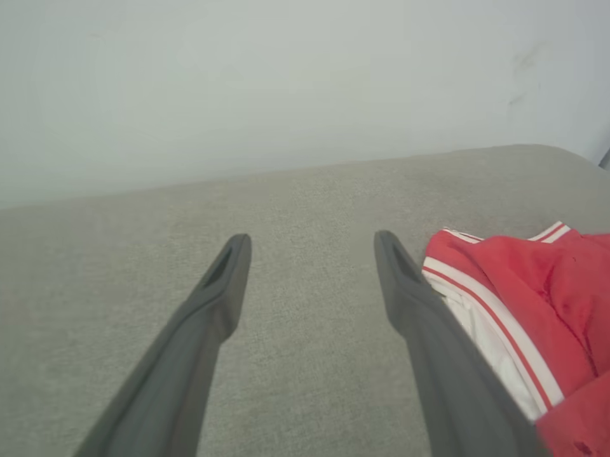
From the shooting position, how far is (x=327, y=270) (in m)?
0.30

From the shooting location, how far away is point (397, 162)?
0.49 meters

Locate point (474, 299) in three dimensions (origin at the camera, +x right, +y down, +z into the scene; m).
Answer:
(0.137, 0.057, 0.243)

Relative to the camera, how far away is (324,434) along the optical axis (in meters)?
0.20

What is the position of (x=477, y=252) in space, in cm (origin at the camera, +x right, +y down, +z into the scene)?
(14.6, 2.1, 25.4)

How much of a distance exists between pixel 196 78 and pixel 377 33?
1.016 ft

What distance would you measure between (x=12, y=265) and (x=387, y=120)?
0.61 meters

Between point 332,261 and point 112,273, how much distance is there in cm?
20.3

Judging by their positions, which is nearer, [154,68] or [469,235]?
[469,235]

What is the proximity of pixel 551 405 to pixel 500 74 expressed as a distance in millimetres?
680

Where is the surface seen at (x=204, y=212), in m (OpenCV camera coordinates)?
(-0.115, -0.018, 0.365)

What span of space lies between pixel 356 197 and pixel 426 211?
86 millimetres

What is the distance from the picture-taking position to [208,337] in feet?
0.25

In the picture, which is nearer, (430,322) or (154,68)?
(430,322)

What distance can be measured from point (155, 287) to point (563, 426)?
31.1cm

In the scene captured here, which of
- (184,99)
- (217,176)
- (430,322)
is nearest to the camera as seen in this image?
(430,322)

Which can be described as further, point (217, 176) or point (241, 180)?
point (217, 176)

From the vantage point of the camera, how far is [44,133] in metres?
0.49

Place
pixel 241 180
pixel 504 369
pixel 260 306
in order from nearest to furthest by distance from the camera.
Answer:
pixel 504 369 < pixel 260 306 < pixel 241 180

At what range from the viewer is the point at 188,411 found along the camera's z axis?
6.5 centimetres

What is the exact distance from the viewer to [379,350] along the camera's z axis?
0.24 meters

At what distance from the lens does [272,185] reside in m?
0.42

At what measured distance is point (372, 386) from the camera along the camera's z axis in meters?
0.22
